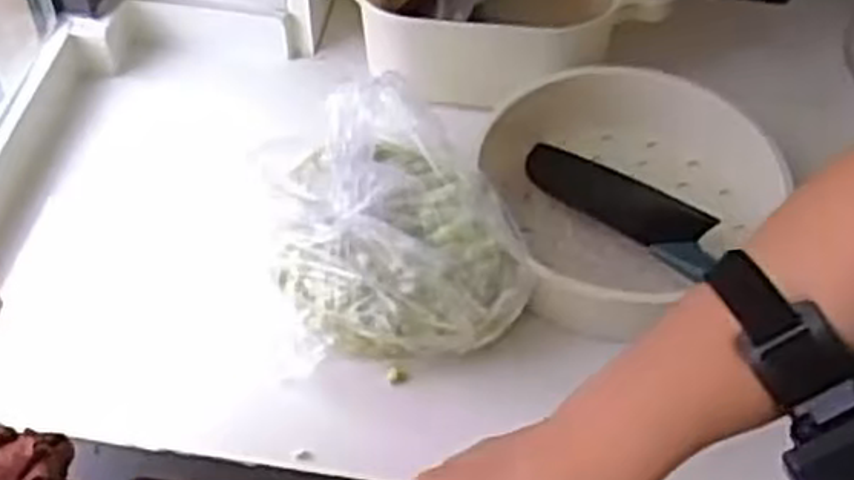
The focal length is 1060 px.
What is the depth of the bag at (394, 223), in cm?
73.7
